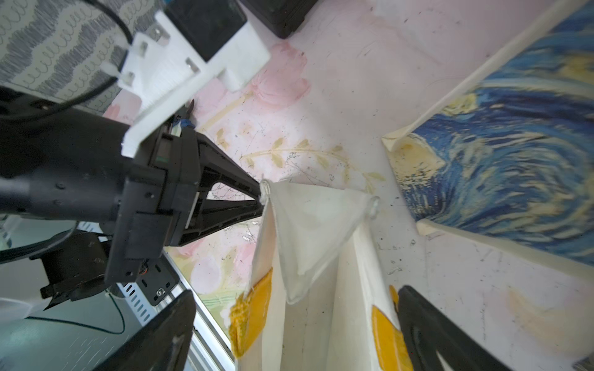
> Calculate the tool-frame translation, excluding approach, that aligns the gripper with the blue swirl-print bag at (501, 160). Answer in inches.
7.3 inches to the right, 0.8 inches up
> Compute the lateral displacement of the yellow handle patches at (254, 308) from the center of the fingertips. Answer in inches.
0.9 inches to the left
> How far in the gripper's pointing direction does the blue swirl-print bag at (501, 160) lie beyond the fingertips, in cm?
11.3 centimeters
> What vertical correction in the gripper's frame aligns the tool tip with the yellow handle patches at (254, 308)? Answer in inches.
1.1 inches down
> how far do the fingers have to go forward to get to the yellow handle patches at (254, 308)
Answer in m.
0.014 meters
